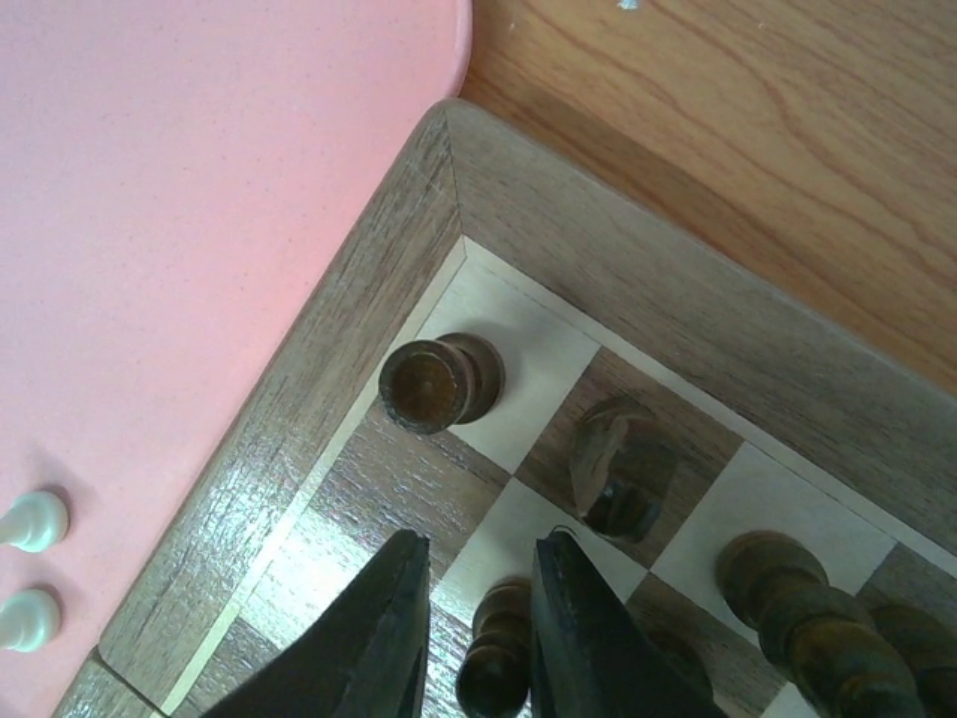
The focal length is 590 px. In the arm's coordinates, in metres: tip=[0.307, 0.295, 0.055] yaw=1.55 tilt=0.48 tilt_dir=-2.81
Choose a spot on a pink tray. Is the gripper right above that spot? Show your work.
Pink tray: at (198, 150)
Where the gripper would land: (501, 534)
Offset right in the image ≈ -0.082 m
Offset up in the image ≈ 0.085 m
Image right, in the arm's axes = (cos(yaw), sin(yaw)) = (cos(1.55), sin(1.55)) = (0.021, 1.000)
Image up, in the arm's axes = (-sin(yaw), cos(yaw)) = (-1.000, 0.021)
Move = offset right · image right + offset up · image up = -0.082 · (0.021, 1.000) + 0.085 · (-1.000, 0.021) = (-0.087, -0.080) m
Target = tip + move = (0.307, 0.295) + (-0.087, -0.080) = (0.220, 0.215) m
Length of the move = √((-0.087)² + (-0.080)²) = 0.118 m
Lined up (within 0.02 m)? 0.118 ≥ 0.02, so no
